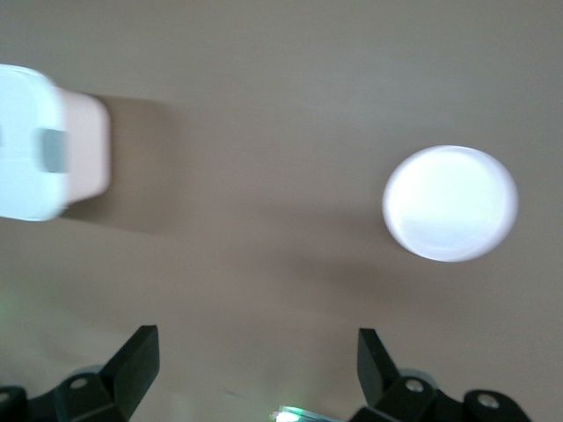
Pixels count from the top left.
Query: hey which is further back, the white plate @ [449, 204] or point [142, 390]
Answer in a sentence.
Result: Measured from the camera, the farther of the white plate @ [449, 204] and point [142, 390] is the white plate @ [449, 204].
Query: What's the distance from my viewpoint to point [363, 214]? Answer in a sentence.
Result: Point [363, 214] sits 0.587 m from the camera.
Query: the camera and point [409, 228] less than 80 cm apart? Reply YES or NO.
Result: YES
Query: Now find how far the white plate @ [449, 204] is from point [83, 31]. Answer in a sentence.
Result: The segment joining point [83, 31] and the white plate @ [449, 204] has a length of 0.733 m.
